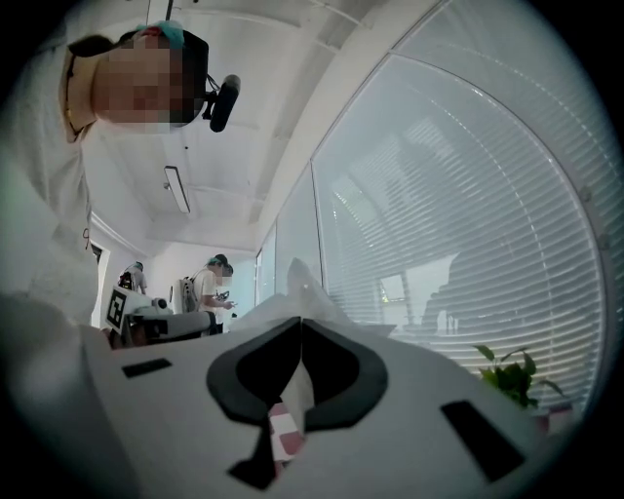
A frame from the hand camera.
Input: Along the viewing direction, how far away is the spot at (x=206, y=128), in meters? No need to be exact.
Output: 1.59 meters.
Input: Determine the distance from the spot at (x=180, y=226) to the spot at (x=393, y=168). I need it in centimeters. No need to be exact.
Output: 465 centimeters.
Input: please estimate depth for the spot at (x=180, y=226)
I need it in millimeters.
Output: 3279 millimeters.
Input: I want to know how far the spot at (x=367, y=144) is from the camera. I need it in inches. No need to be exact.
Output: 26 inches.
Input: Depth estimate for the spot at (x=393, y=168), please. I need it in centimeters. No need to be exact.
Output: 52 centimeters.
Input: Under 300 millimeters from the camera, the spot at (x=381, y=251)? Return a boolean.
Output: False
